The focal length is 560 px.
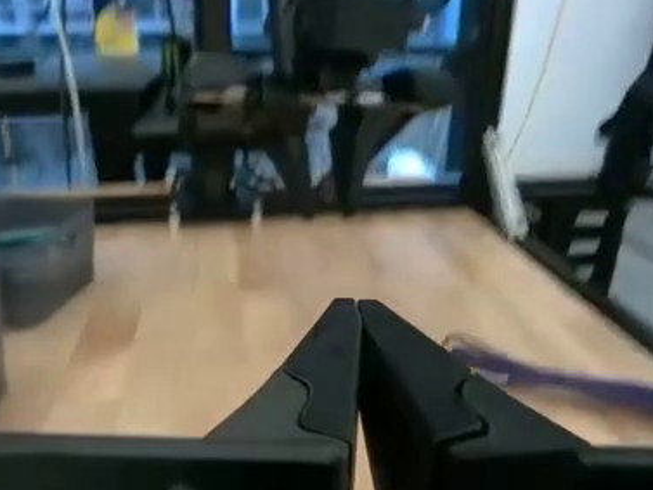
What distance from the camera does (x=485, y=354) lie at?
435 mm

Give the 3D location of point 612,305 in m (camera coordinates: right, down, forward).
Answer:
(0.267, 0.057, 0.544)

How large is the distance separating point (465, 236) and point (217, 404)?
0.417m

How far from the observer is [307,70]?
0.348 metres

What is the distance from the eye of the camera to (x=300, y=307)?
0.532 meters

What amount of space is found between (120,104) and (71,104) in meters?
0.083

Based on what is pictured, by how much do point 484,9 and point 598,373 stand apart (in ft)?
1.535

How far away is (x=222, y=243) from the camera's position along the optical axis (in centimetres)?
67.1

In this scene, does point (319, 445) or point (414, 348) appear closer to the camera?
point (319, 445)

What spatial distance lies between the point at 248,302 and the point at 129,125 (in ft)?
1.992

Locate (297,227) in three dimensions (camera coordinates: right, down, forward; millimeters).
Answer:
(-40, -23, 727)

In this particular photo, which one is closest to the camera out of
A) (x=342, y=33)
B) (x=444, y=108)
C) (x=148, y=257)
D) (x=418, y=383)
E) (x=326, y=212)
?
(x=418, y=383)

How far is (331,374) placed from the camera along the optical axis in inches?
2.91

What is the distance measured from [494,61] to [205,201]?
41.8 centimetres

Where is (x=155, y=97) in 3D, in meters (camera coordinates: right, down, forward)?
(-0.345, -0.295, 1.097)

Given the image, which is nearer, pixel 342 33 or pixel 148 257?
pixel 342 33

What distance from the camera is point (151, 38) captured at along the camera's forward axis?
52.62 inches

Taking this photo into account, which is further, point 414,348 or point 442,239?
point 442,239

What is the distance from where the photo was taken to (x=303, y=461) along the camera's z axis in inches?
1.37

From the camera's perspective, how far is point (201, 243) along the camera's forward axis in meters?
0.670

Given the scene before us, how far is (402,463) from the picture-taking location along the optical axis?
77 millimetres

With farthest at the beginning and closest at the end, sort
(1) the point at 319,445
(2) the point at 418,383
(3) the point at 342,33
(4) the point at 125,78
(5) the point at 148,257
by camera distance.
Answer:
(4) the point at 125,78, (5) the point at 148,257, (3) the point at 342,33, (2) the point at 418,383, (1) the point at 319,445

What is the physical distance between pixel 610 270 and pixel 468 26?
429 mm
